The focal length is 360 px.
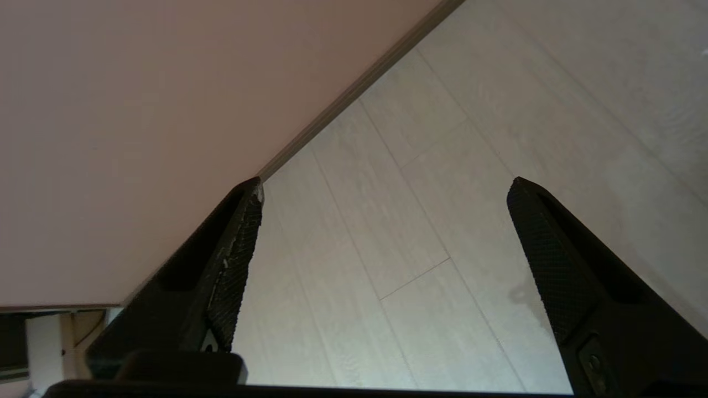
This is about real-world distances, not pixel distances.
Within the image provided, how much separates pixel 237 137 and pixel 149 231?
1.427 ft

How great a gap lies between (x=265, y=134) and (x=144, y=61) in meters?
0.342

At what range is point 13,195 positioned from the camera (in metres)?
0.756

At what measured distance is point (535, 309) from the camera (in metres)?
0.649

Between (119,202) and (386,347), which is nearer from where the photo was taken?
(386,347)

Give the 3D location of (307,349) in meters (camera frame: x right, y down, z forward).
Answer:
(-0.122, 0.378, 0.922)

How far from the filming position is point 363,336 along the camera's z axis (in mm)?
837

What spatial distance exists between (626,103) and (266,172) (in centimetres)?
88.5

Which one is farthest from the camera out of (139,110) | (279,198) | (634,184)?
(279,198)

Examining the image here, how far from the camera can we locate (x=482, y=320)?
69.6 cm

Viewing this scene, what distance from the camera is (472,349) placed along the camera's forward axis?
2.279 feet

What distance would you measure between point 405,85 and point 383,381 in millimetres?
702

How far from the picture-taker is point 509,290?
0.678 meters

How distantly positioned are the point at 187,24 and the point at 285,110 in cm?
31.4

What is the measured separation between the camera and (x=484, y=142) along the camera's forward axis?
76.3 cm

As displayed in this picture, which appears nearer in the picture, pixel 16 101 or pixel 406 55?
pixel 16 101

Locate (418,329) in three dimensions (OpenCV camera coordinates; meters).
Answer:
(0.136, 0.269, 0.763)

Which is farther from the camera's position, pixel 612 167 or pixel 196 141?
pixel 196 141

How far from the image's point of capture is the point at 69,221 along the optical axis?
893 mm

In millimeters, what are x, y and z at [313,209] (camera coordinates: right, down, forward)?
(-114, 17, 1000)

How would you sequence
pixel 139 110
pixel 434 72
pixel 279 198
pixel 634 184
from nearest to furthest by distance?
pixel 634 184, pixel 139 110, pixel 434 72, pixel 279 198

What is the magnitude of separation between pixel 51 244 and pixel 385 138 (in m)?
0.922

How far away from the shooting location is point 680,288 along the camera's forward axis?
1.778 ft
